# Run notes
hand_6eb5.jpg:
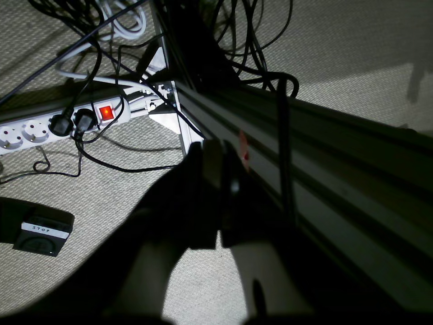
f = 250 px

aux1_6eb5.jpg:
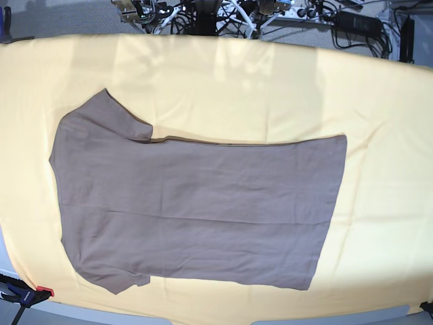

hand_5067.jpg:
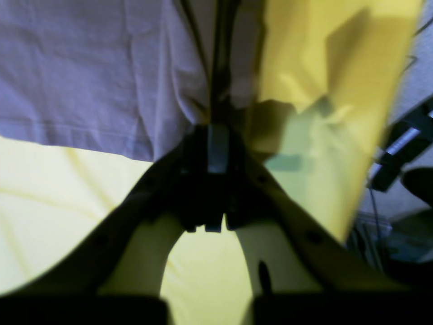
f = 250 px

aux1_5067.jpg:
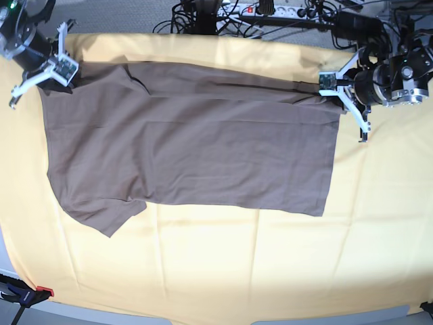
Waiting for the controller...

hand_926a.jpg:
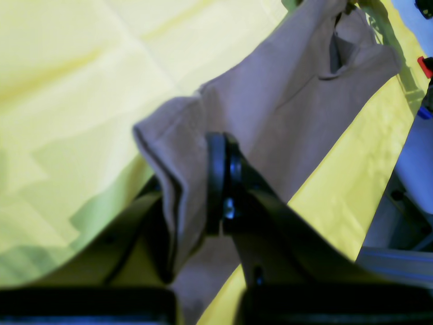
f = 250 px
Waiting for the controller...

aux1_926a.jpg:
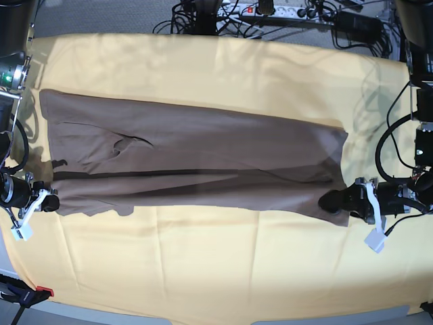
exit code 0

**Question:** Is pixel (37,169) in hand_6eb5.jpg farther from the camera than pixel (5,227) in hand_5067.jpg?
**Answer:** Yes

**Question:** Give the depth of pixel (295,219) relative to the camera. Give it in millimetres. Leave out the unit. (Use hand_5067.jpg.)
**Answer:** 72

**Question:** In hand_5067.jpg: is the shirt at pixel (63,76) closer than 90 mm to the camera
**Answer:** No

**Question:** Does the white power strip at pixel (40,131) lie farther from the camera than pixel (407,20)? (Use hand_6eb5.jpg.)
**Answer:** No

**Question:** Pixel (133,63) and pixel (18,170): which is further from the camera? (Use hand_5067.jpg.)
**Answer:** pixel (18,170)

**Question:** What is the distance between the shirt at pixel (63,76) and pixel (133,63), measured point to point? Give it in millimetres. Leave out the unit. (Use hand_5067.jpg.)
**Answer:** 68

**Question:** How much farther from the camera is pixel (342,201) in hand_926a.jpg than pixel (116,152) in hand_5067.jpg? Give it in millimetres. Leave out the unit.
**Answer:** 144

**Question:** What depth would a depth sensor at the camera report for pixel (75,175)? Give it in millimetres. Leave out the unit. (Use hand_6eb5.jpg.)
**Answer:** 541

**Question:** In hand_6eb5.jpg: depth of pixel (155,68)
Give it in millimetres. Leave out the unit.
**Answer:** 475

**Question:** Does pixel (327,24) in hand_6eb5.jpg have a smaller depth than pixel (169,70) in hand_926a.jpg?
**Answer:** No

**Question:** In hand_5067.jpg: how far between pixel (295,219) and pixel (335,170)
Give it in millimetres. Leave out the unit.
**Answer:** 107

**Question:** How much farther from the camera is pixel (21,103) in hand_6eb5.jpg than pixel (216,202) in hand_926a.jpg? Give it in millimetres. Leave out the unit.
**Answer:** 353

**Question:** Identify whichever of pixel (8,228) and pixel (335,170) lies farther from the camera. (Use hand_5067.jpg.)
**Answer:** pixel (8,228)

